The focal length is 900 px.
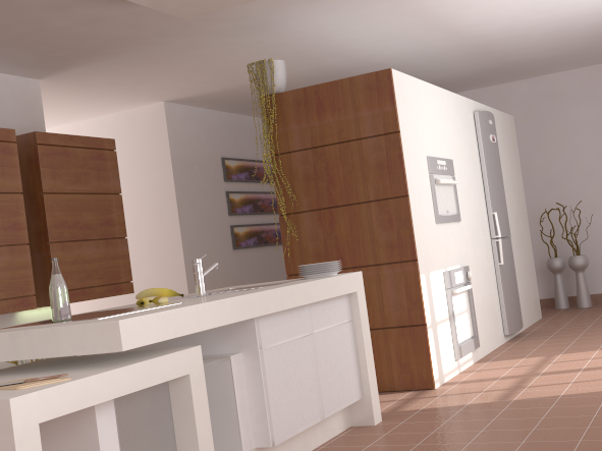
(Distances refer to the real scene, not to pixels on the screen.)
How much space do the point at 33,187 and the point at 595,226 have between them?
6075 millimetres

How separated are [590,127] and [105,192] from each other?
5.44 metres

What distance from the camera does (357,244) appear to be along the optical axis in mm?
5738

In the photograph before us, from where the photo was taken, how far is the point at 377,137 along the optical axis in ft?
18.6

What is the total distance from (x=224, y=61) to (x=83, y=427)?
456cm

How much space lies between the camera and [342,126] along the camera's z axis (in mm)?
5757

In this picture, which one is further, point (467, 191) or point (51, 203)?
point (467, 191)

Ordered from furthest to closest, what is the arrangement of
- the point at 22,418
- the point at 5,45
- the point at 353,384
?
the point at 5,45
the point at 353,384
the point at 22,418

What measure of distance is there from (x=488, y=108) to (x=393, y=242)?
110 inches

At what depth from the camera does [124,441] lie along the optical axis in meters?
3.01

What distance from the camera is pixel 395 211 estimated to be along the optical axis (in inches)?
221

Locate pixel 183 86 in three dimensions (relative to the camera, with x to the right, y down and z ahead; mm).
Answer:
(-1011, -1203, 7765)

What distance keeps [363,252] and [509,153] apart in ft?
11.0

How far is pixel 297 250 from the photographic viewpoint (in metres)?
5.91

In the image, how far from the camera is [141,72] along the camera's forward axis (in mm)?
7028

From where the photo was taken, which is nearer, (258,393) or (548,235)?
(258,393)

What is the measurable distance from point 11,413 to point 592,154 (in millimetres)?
8296

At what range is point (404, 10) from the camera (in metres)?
6.25

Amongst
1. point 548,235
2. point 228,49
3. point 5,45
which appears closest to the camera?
point 5,45

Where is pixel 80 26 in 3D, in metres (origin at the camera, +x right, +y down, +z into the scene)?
(-1.36, -1.23, 5.54)

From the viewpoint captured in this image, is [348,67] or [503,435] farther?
[348,67]

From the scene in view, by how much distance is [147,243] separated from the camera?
846 centimetres

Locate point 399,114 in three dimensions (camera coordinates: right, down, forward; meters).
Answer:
(0.61, -0.69, 5.65)
